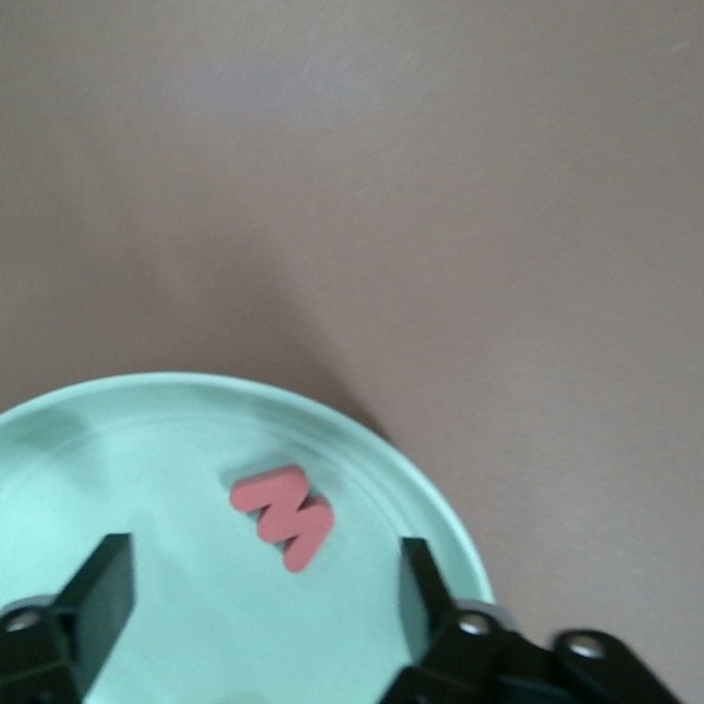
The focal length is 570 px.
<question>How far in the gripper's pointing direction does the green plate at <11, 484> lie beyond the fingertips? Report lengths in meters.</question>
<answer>0.014 meters from the fingertips.</answer>
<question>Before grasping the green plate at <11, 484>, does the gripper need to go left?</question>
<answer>yes</answer>
